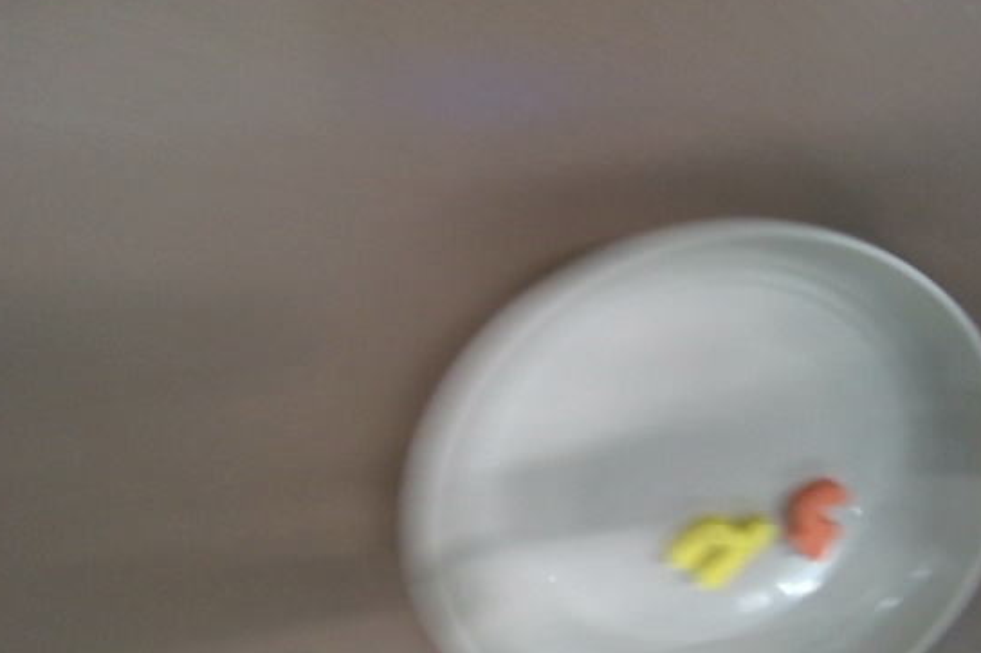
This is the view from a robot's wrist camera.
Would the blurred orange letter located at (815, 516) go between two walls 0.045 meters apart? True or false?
true
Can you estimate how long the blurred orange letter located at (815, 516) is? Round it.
The length of the blurred orange letter located at (815, 516) is about 0.03 meters.
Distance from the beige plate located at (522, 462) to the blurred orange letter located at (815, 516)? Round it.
The real-world distance between the blurred orange letter located at (815, 516) and the beige plate located at (522, 462) is approximately 0.11 meters.
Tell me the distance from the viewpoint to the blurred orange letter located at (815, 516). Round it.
The blurred orange letter located at (815, 516) sits 0.25 meters from the camera.
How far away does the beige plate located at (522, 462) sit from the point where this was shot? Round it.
The z-distance from the camera to the beige plate located at (522, 462) is 0.24 meters.
